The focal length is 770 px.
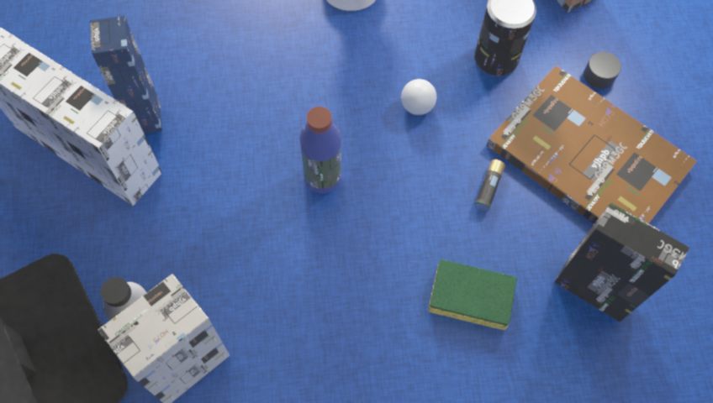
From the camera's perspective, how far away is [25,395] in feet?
2.642

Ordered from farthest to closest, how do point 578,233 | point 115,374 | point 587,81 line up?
point 587,81 > point 578,233 > point 115,374

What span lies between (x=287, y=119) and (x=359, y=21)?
0.660 feet

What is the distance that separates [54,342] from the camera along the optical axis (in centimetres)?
95.4

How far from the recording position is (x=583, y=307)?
0.993 m

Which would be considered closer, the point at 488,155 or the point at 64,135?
the point at 64,135

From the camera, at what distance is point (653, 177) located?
1.049m

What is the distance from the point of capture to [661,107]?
1120 mm

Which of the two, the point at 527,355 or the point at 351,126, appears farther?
the point at 351,126

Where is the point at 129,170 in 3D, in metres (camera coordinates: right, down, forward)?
(-0.288, -0.039, 0.985)

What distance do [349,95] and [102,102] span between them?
35.6cm

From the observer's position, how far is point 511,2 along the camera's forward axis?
1042 mm

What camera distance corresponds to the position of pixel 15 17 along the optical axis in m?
1.169

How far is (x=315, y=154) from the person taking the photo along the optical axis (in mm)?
953

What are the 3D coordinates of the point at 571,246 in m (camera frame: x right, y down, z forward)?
(0.285, 0.060, 1.028)

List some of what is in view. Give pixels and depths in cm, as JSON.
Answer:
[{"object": "book", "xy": [589, 150], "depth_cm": 106.5}, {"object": "sponge", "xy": [472, 294], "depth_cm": 97.1}, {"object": "box", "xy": [125, 70], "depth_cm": 95.0}]

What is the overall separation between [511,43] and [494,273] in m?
0.320

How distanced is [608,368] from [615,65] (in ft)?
1.429
